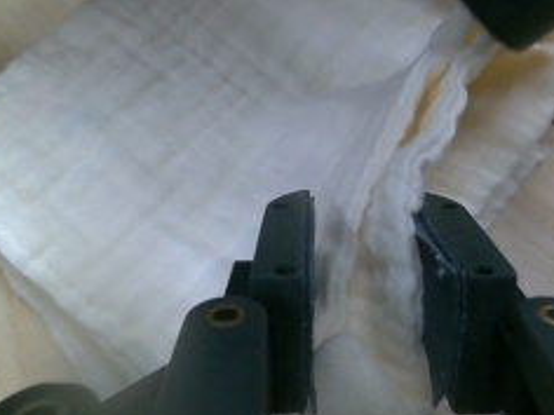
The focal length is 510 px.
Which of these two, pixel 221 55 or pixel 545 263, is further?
pixel 221 55

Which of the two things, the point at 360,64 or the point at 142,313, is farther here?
the point at 360,64

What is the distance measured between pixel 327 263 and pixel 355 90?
2.71 inches

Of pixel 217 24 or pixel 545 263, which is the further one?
pixel 217 24

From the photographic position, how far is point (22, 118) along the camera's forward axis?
0.152 metres

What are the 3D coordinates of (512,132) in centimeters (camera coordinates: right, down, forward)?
(5.6, -1.8, 11.8)

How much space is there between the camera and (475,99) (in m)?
0.122

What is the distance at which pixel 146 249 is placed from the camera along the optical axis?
120 mm

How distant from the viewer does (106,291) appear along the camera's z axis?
0.114 metres

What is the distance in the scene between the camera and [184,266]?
115 millimetres

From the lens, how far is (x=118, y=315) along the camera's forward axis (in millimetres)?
109

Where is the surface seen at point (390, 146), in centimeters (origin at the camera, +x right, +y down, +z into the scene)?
(2.3, -1.2, 10.0)

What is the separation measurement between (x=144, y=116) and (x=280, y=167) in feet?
0.154

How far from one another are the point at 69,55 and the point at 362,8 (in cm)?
9.5

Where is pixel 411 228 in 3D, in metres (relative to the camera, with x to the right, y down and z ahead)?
(0.024, 0.004, 0.089)

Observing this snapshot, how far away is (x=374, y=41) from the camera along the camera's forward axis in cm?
15.9

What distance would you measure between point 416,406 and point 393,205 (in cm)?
3.5

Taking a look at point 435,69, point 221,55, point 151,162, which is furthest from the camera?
point 221,55

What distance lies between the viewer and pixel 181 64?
0.163 metres

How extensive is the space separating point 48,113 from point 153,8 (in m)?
0.050

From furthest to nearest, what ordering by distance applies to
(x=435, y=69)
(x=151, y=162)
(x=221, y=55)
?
(x=221, y=55) → (x=151, y=162) → (x=435, y=69)

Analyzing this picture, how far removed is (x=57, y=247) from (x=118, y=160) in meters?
0.029

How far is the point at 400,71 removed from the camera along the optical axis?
14.3 centimetres
